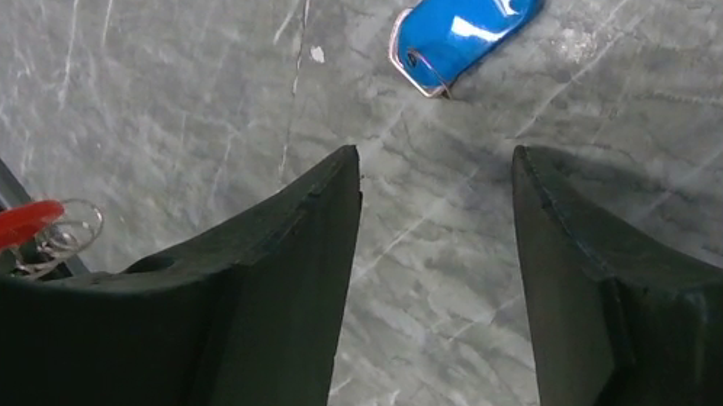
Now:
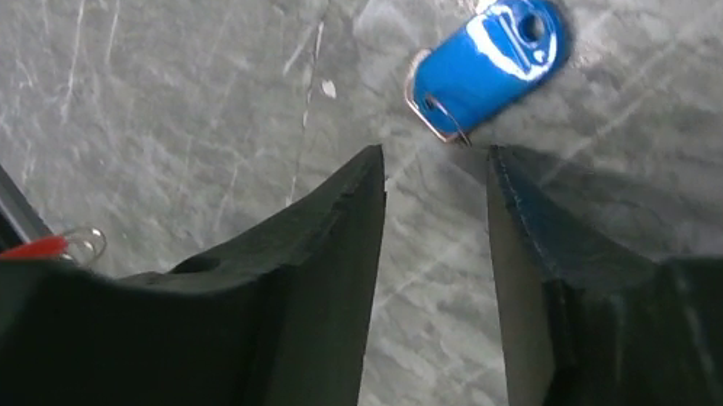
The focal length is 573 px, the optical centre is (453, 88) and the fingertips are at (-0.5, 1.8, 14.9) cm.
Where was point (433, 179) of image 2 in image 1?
[418, 136]
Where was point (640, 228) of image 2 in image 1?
[614, 169]
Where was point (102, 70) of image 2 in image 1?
[98, 52]
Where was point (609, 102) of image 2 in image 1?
[581, 47]
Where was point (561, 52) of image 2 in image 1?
[535, 2]
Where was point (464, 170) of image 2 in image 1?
[447, 124]
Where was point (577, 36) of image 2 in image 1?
out of view
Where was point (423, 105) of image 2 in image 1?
[407, 62]
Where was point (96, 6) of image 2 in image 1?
out of view
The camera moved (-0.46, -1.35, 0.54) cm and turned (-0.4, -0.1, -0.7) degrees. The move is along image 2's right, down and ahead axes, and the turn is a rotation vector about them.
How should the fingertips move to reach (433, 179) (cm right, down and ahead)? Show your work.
Same point in image 1: (418, 136)
Lens distortion: small
With the camera's turn undone = (418, 136) rotated by (0.4, 0.1, 0.7) degrees = (418, 132)
Shift in y = 132 - 179 = -47 px
Pixels from centre = 132 - 88 = 44 px
Depth = (focal length * move down - pixels from centre * move ahead) / shift = (573 * (-1.35) - 44 * 0.54) / (-47) = (-773.55 - 23.76) / (-47) = -797.31 / (-47) = 17.0 cm
Right of the camera = (x - centre x) * depth / focal length = (433 - 453) * 17.0 / 573 = -0.6 cm
Down from the camera = (y - centre y) * depth / focal length = (179 - 88) * 17.0 / 573 = 2.7 cm
From the fingertips = (right, down, depth) - fingertips = (-0.6, 2.7, 17.0) - (-0.5, 1.8, 14.9) = (-0.1, 0.9, 2.1) cm
Between the fingers? no
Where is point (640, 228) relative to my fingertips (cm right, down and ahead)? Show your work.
Same point in image 1: (614, 169)
Lens distortion: small
With the camera's turn undone = (614, 169) rotated by (0.4, 0.1, 0.7) degrees = (614, 167)
Shift in y = 167 - 228 = -61 px
Pixels from centre = 167 - 88 = 79 px
Depth = (focal length * move down - pixels from centre * move ahead) / shift = (573 * (-1.35) - 79 * 0.54) / (-61) = (-773.55 - 42.66) / (-61) = -816.21 / (-61) = 13.4 cm
Right of the camera = (x - centre x) * depth / focal length = (640 - 453) * 13.4 / 573 = 4.4 cm
Down from the camera = (y - centre y) * depth / focal length = (228 - 88) * 13.4 / 573 = 3.3 cm
From the fingertips = (right, down, depth) - fingertips = (4.4, 3.3, 13.4) - (-0.5, 1.8, 14.9) = (4.9, 1.5, -1.5) cm
Between the fingers? maybe
